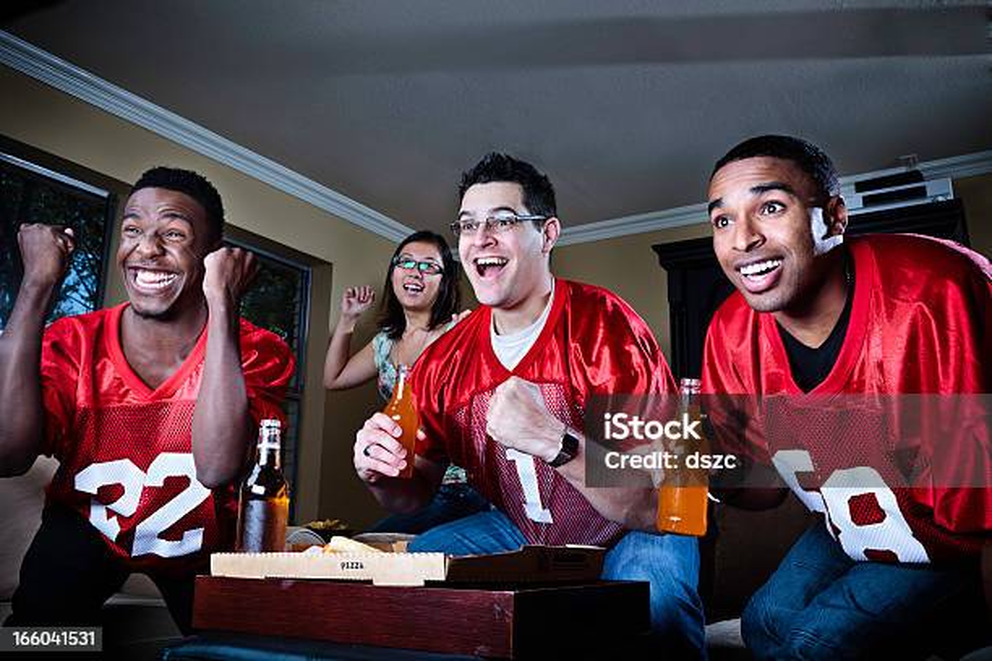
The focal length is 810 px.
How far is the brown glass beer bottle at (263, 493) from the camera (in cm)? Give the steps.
Edges: (269, 418), (261, 553)
Physical span ≈ 26.4 cm
Span in the image = sqrt((269 - 261)^2 + (553 - 418)^2) = 135 px
Distance = focal length * physical span / span in the image = 810 * 26.4 / 135 = 158.4 cm
